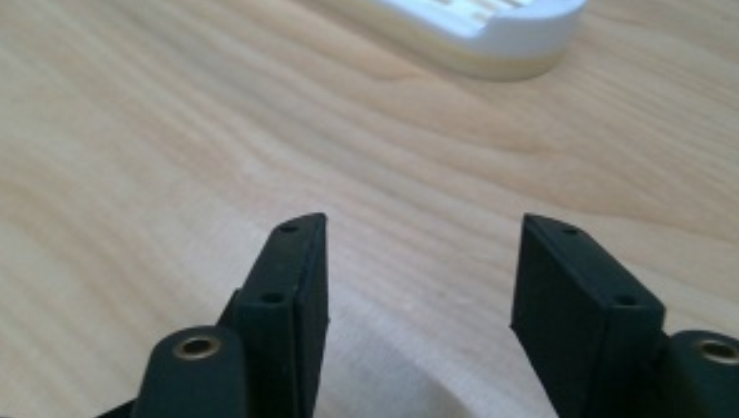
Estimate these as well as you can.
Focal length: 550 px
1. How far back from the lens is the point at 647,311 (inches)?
2.7 in.
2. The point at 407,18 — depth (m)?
0.193 m.
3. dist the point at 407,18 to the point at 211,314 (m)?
0.122 m.
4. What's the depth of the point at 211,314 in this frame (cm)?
12.8 cm.
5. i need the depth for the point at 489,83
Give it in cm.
19.3 cm.
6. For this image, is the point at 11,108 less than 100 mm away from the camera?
No.
